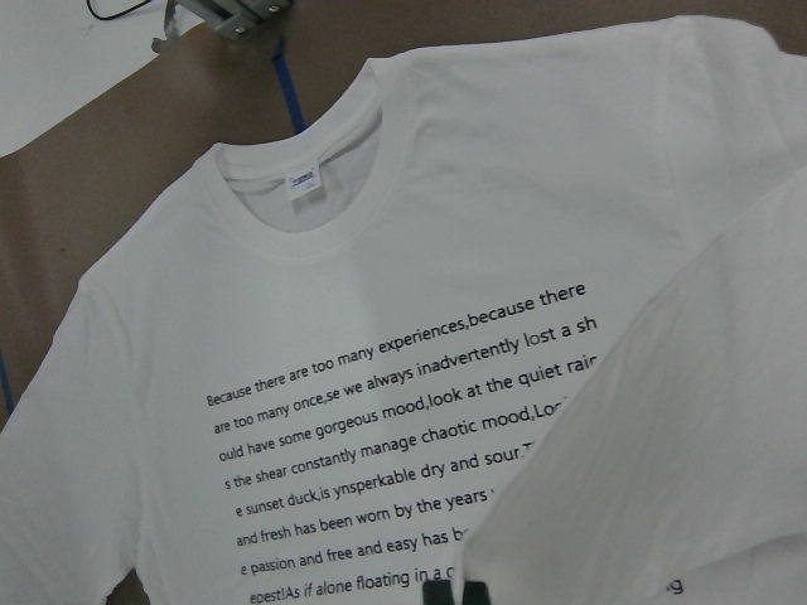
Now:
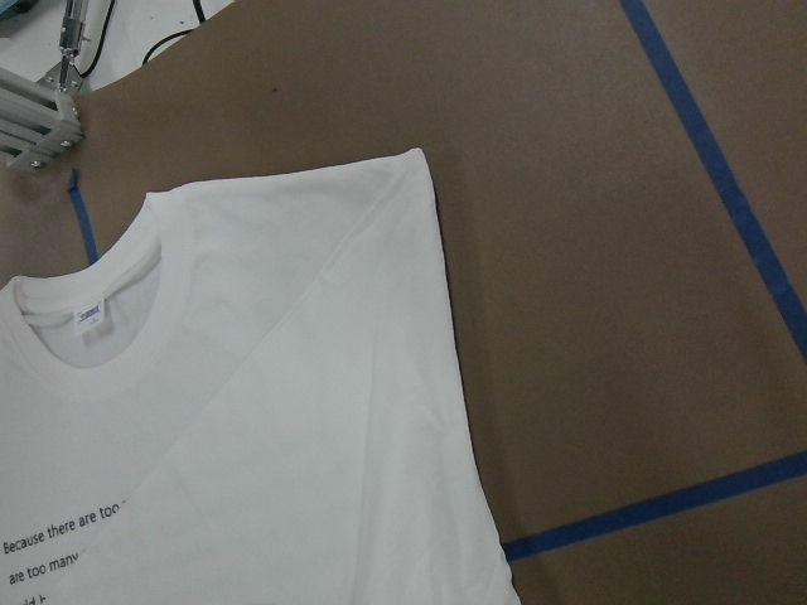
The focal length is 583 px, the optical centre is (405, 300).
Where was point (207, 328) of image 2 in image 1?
[431, 194]
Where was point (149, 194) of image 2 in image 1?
[369, 60]
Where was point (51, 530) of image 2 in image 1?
[258, 384]
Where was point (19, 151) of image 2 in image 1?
[230, 14]
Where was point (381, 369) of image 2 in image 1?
[627, 233]
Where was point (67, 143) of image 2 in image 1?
[275, 8]
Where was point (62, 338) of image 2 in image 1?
[269, 204]
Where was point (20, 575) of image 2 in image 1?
[226, 425]
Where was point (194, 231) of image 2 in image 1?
[418, 98]
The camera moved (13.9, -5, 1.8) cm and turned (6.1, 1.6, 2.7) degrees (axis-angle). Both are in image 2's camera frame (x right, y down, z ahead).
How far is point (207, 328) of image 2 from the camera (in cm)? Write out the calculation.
Same point in image 1: (431, 194)
Lens distortion: small
Without the rotation = (431, 194) rotated by (-6.1, -1.6, -2.7) degrees = (411, 256)
Shift in x = 411 − 207 = 204 px
Pixels from centre = 411 − 405 = 6 px
Depth = (focal length × move right − pixels from centre × move ahead) ÷ shift = (583 × 13.9 − 6 × 1.8) ÷ 204 = (8103.7 − 10.8) ÷ 204 = 8092.9 ÷ 204 = 39.7 cm
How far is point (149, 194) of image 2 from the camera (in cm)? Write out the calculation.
Same point in image 1: (369, 60)
Lens distortion: small
Without the rotation = (369, 60) rotated by (-6.1, -1.6, -2.7) degrees = (345, 132)
Shift in x = 345 − 149 = 196 px
Pixels from centre = 345 − 405 = -60 px
Depth = (focal length × move right − pixels from centre × move ahead) ÷ shift = (583 × 13.9 − (-60) × 1.8) ÷ 196 = (8103.7 − (-108)) ÷ 196 = 8211.7 ÷ 196 = 41.9 cm
